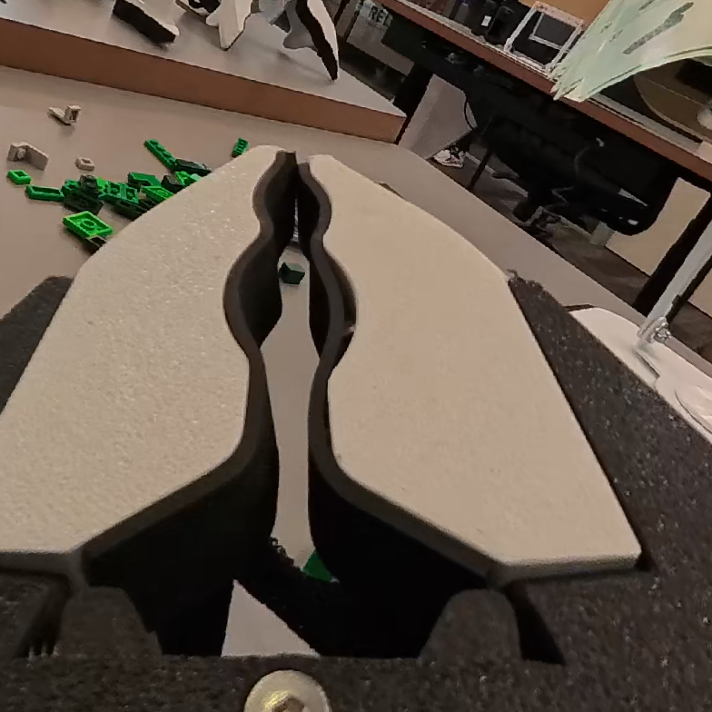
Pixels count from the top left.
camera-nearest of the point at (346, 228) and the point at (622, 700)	point at (622, 700)
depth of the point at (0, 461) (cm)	7
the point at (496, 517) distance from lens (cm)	7
